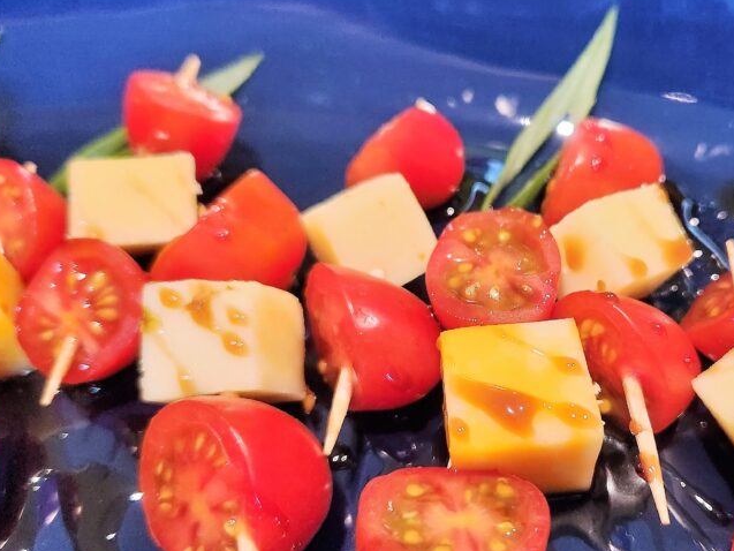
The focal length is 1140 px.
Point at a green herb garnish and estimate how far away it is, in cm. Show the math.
Position in the image: (559, 105)
Edge pixels: (484, 206), (615, 8)
Size in pixels = √((615 − 484)² + (206 − 8)²) = 237 px
Real size ≈ 4.4 cm
Depth = focal length × real size ÷ size in pixels = 1140 × 4.4 ÷ 237 = 21.2 cm
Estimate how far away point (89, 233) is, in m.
0.18
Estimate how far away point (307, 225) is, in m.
0.18
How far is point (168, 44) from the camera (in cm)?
21.3
